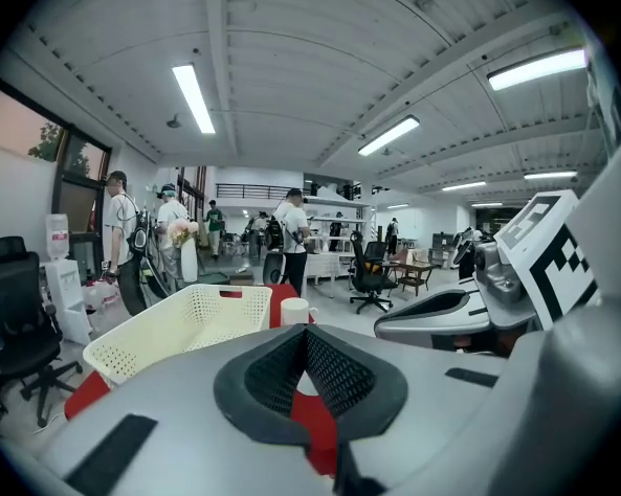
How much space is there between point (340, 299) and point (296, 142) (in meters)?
3.080

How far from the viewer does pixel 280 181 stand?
5.237 m

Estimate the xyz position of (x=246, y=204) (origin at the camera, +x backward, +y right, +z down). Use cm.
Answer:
(-489.4, -209.8, -144.3)

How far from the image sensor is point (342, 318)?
78.82 inches

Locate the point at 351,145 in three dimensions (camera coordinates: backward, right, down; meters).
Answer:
(-2.853, 0.843, -2.065)

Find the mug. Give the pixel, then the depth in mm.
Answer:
(296,313), 415 mm

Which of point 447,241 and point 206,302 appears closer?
point 206,302

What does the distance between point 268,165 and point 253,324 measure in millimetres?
3665

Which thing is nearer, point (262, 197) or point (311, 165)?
point (311, 165)

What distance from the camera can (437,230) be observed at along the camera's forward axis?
474.7 centimetres

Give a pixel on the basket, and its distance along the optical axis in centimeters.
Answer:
[178, 328], 29.9 centimeters

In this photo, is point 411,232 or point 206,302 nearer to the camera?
point 206,302

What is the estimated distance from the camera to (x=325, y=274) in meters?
2.494

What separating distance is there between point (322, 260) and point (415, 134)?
2741mm

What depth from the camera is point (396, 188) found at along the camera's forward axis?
4.549m

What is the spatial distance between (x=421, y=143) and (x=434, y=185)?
2.770 metres

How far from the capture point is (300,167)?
3.539 m

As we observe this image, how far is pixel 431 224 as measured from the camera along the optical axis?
4861mm

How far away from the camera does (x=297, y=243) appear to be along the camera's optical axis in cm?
183.9
